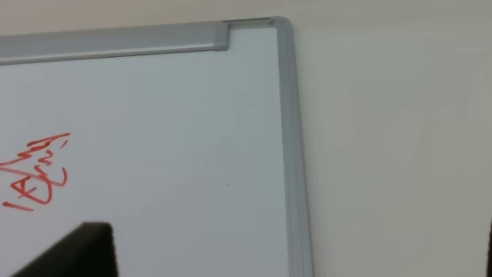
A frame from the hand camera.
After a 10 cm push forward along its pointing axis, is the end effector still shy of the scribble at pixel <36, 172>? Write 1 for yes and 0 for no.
1
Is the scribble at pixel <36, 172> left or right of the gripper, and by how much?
226 mm to the left
